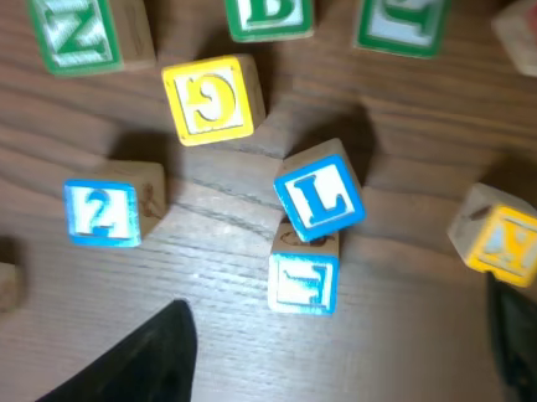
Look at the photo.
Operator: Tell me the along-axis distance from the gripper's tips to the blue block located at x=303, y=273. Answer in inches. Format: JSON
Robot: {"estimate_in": 2.7}
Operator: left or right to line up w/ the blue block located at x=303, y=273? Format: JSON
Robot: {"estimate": "left"}
